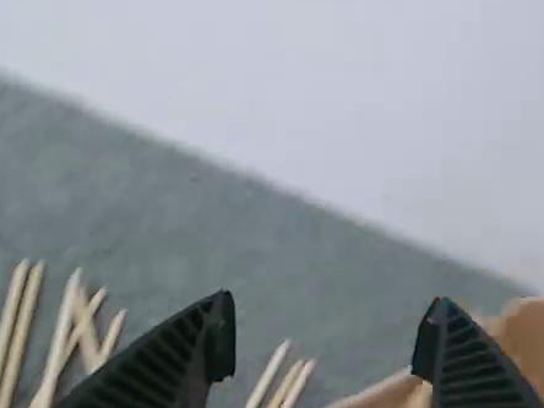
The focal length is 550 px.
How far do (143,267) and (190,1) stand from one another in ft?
0.68

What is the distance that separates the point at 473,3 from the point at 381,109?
0.10m

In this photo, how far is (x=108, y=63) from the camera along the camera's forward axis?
49.2 centimetres

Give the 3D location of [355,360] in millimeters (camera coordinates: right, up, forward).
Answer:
(59, -110, 388)

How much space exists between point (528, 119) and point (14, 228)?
378mm

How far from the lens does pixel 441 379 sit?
0.10 metres

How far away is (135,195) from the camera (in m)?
0.45

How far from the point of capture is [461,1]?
0.36 metres

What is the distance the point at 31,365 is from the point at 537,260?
396 millimetres

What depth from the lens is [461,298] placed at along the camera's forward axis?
0.46m

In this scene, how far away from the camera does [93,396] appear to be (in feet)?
0.29

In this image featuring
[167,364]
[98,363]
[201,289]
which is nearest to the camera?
[167,364]

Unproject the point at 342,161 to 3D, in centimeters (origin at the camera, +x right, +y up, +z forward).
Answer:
(6.1, 3.7, 47.3)

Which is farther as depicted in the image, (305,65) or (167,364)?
(305,65)

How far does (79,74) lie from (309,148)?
225 mm

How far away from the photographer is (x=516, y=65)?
0.38 metres

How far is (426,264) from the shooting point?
1.563 ft

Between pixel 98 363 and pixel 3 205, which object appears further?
pixel 3 205

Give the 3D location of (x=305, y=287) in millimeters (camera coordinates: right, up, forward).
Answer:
(26, -64, 425)

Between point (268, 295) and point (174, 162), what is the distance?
0.522ft

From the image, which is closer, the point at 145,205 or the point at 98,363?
the point at 98,363

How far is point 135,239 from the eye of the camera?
1.381 feet

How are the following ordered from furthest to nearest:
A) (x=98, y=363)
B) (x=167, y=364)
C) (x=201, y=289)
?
1. (x=201, y=289)
2. (x=98, y=363)
3. (x=167, y=364)
